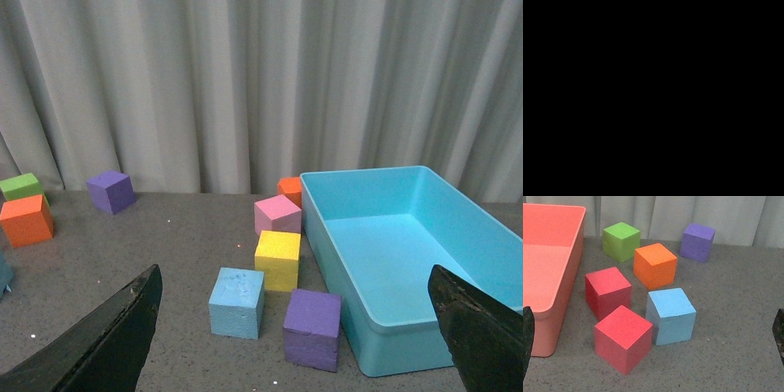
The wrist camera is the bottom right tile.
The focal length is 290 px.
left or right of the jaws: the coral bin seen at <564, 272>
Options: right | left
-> left
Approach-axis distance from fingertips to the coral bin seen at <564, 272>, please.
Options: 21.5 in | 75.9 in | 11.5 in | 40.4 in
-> 11.5 in
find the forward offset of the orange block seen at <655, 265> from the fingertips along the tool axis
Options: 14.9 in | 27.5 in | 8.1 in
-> 14.9 in
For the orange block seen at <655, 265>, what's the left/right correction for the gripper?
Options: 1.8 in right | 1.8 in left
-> 1.8 in right
